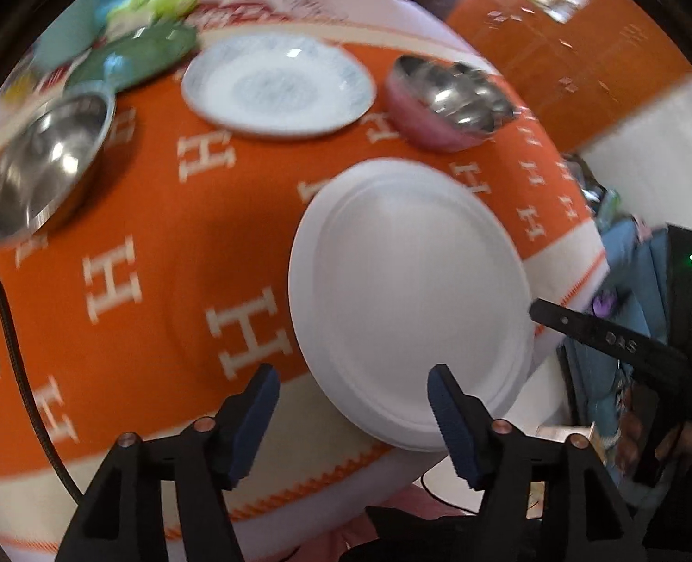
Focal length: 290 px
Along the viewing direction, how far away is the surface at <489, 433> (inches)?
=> 2.6 inches
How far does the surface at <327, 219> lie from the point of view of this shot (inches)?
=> 7.4 inches
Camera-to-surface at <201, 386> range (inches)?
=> 5.8 inches
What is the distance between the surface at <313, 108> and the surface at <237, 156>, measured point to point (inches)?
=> 3.4 inches
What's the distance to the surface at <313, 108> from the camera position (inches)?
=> 9.0 inches
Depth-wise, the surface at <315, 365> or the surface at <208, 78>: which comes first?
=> The surface at <315, 365>
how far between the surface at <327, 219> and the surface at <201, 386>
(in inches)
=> 5.3 inches
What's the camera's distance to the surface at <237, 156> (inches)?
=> 7.8 inches
